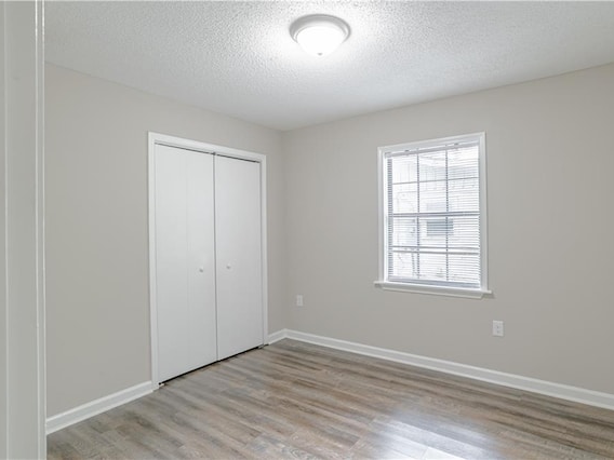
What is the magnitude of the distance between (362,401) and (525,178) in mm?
2214

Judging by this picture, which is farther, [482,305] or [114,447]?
[482,305]

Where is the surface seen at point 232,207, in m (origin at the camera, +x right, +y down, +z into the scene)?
(-0.79, -0.24, 3.99)

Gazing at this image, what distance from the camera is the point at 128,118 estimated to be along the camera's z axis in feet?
10.1

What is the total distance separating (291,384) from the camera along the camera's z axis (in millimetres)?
3205

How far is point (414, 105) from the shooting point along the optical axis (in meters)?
3.56

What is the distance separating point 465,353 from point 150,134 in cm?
336

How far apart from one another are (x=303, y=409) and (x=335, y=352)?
1283 millimetres

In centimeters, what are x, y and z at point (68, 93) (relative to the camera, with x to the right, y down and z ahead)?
(-171, -98, 272)

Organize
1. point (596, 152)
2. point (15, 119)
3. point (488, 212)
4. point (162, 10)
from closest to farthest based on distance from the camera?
point (15, 119), point (162, 10), point (596, 152), point (488, 212)

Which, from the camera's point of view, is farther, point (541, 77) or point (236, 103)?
point (236, 103)

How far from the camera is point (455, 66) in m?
2.71

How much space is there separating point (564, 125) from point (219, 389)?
3.49 m

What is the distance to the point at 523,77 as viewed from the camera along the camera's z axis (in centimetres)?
290

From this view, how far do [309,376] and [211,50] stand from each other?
2750 millimetres

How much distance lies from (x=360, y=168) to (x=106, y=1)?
103 inches

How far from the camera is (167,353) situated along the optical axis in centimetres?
334

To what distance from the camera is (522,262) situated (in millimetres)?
3029

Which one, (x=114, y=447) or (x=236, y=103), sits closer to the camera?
(x=114, y=447)

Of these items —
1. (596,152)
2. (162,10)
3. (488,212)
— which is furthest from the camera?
(488,212)

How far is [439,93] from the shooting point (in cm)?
326

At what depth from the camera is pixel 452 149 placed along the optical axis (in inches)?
134

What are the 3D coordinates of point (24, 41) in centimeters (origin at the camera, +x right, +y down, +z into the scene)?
(-29, -19, 38)
